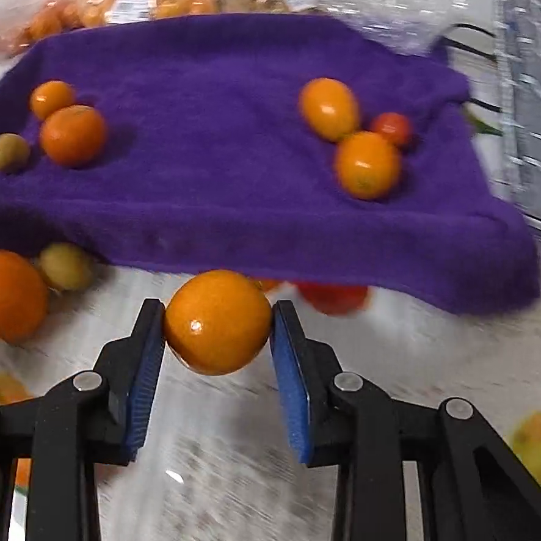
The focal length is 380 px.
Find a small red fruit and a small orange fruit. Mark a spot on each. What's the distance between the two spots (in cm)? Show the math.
Small red fruit: at (392, 129), depth ≈ 18.8 cm
Small orange fruit: at (218, 322), depth ≈ 10.3 cm
Offset in the image plane ≈ 12.3 cm
Depth offset = 18.8 − 10.3 = 8.5 cm
Straight-line distance = √(offset in the image plane² + depth offset²) = √(12.3² + 8.5²) = 15.0 cm
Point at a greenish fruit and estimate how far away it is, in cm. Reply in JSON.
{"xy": [9, 151], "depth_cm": 21.9}
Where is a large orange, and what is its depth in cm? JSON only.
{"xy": [4, 295], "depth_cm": 14.1}
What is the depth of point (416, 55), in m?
0.21
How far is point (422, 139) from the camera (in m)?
0.20
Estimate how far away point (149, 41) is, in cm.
29.0
